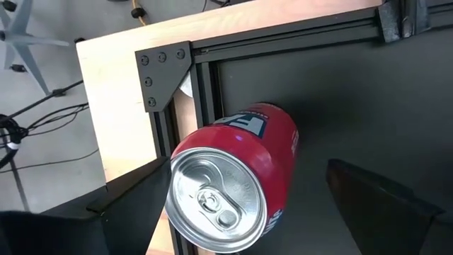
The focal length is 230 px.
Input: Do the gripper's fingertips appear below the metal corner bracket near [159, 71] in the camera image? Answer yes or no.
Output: Yes.
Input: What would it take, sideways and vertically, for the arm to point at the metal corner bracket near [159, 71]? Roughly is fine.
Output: Move the gripper 75 mm to the left and 33 mm up.
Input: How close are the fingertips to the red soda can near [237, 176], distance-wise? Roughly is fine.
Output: Distance is 13 mm.
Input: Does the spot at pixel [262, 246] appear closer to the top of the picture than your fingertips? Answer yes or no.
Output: No.
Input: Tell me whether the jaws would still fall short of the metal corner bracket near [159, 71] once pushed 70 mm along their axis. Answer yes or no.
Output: Yes.
